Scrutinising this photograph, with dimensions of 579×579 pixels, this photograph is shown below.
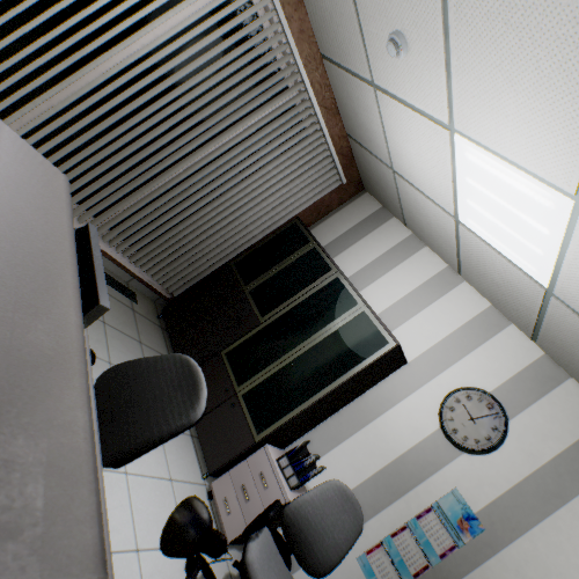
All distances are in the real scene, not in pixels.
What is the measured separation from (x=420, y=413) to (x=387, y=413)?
323 millimetres

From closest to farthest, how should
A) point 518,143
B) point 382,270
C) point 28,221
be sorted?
point 28,221 < point 518,143 < point 382,270

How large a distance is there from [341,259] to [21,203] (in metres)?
3.92

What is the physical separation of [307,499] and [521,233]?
2.48 m

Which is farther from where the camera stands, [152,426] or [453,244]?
[453,244]

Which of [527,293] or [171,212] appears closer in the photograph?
[527,293]

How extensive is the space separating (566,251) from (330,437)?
2.69 meters

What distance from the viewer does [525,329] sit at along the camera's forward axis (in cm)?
341

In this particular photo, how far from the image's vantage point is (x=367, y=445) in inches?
142

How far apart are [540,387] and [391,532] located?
1826 mm

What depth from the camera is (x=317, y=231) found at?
17.3 ft

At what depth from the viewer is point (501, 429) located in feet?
10.4

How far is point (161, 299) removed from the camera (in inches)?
202

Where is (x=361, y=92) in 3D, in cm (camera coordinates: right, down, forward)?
(70, -189, 343)

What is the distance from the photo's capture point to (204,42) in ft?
10.5

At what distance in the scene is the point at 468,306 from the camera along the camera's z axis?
12.7 ft

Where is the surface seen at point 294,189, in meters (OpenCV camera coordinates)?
(0.08, -1.28, 4.66)

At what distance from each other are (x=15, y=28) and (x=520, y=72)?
142 inches

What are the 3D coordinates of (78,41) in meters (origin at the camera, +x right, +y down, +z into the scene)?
(-1.60, -1.90, 2.86)

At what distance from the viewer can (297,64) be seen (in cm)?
365

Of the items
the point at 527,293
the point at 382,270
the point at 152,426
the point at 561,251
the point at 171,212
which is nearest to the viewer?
the point at 152,426

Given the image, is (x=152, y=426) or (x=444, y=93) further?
(x=444, y=93)

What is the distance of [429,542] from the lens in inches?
120
